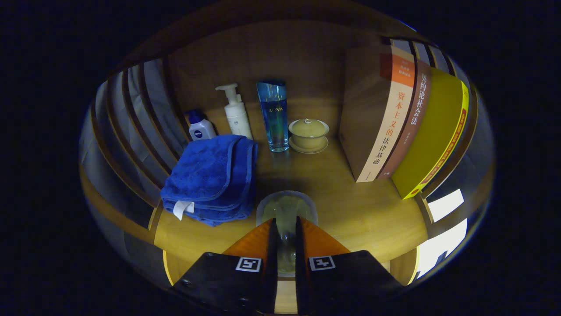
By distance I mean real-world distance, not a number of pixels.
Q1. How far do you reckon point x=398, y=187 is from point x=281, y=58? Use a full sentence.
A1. The distance from point x=398, y=187 to point x=281, y=58 is 376 mm.

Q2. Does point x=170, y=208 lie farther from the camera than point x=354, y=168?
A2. No

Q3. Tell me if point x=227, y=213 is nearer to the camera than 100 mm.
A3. No

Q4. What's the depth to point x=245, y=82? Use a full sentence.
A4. Point x=245, y=82 has a depth from the camera of 251 mm.

